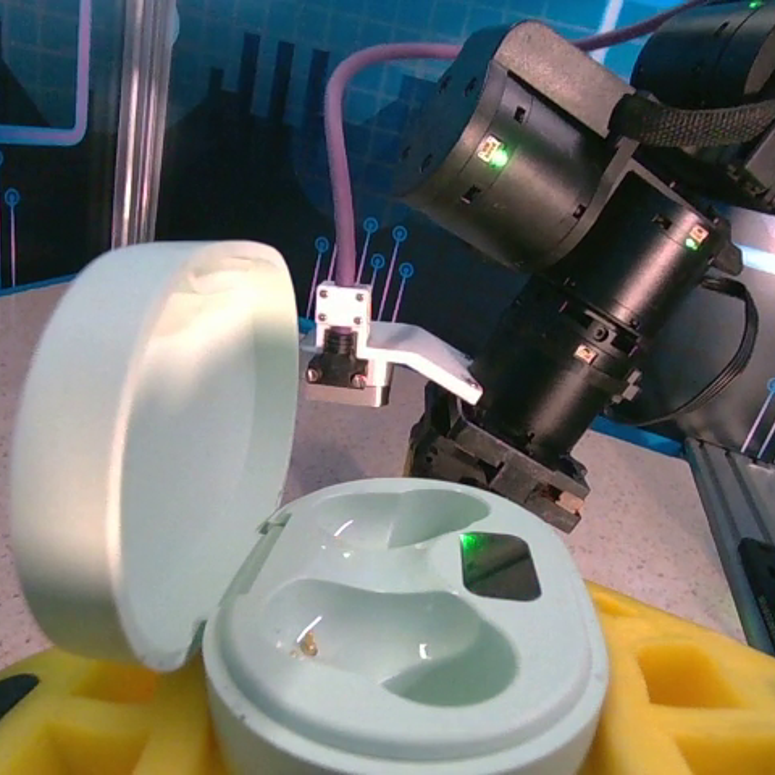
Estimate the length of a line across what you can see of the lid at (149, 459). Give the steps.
True size ≈ 3.6 cm
Endpoints: (112, 657), (190, 245)
Size in the image = √((190 − 112)² + (657 − 245)²) = 419 px
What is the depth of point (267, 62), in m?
0.715
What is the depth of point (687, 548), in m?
0.492
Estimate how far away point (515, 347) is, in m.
0.253
